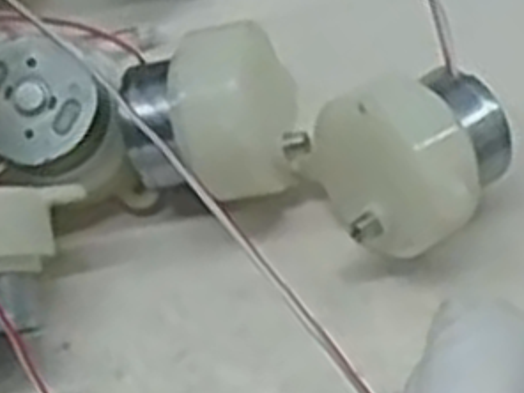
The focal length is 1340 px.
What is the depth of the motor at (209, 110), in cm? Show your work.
Endpoints: (223, 24), (223, 201)
Real span ≈ 3.3 cm
Span in pixels = 201 − 24 = 177 px
Depth = focal length × real span ÷ span in pixels = 1340 × 3.3 ÷ 177 = 25.0 cm
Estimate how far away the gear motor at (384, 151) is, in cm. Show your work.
Endpoints: (336, 217), (492, 91)
Real span ≈ 3.8 cm
Span in pixels = √((492 − 336)² + (217 − 91)²) = 201 px
Depth = focal length × real span ÷ span in pixels = 1340 × 3.8 ÷ 201 = 25.3 cm
